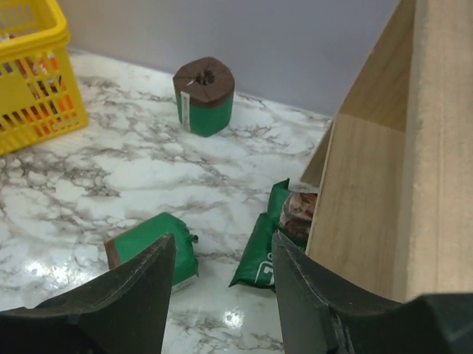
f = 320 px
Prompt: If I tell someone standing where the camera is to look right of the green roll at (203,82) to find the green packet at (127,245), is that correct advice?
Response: No.

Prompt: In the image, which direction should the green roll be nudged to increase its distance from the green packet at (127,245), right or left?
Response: Right.

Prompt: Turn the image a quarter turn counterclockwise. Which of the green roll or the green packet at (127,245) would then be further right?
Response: The green packet.

